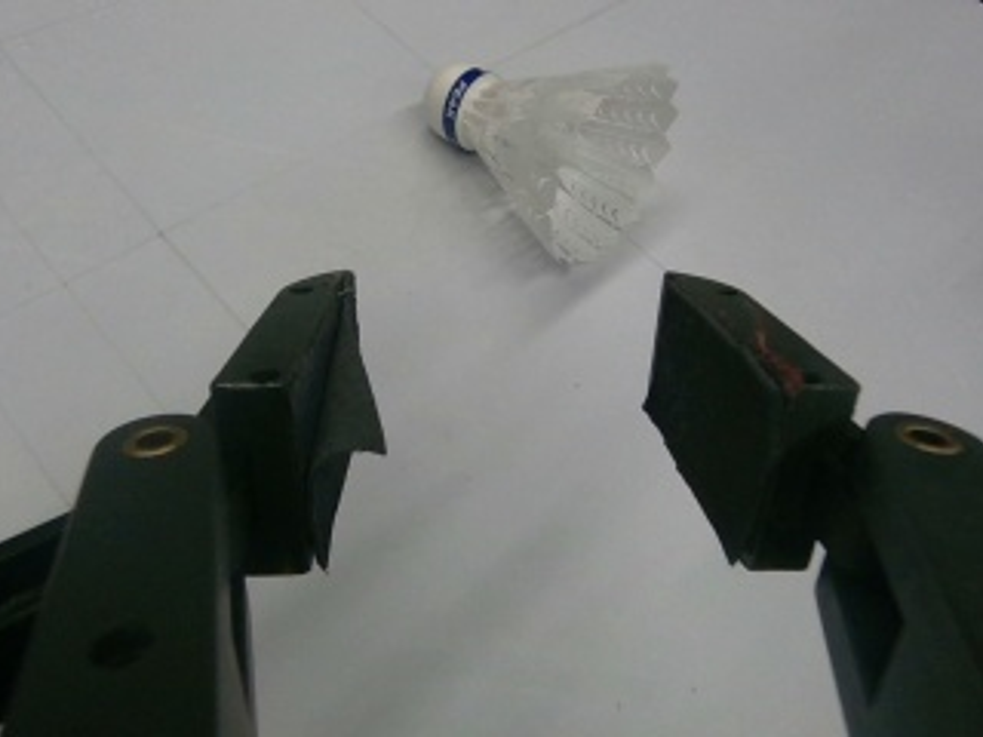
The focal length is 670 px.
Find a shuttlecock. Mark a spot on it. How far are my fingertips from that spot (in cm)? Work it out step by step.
Where the fingertips would meet: at (503, 339), depth ≈ 10.8 cm
Shuttlecock: at (560, 136), depth ≈ 18.1 cm
Ahead = object depth - fingertip depth = 18.1 - 10.8 = 7.3 cm
Right of the fingertips ≈ 1.9 cm
Down from the fingertips ≈ -5.9 cm
Distance = √(ahead² + right² + down²) = √(7.3² + 1.9² + (-5.9)²) = 9.6 cm
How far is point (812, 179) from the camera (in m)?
0.258
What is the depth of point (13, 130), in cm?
21.0
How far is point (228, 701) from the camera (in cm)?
5.1
